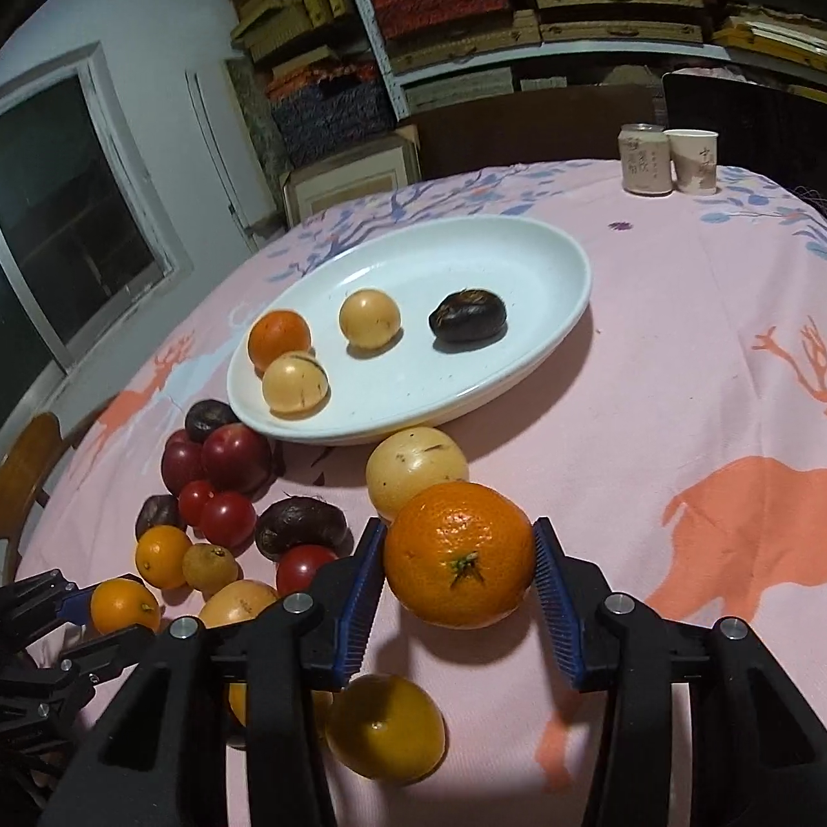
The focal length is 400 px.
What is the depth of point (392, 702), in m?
0.094
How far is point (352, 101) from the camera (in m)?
1.137
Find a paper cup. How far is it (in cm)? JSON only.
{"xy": [693, 149], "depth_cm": 32.6}
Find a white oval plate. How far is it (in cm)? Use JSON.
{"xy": [524, 260], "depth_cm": 28.2}
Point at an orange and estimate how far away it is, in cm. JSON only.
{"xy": [459, 542], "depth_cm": 10.0}
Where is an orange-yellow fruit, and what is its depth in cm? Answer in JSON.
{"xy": [162, 548], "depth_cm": 15.1}
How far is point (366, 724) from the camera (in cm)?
8.6
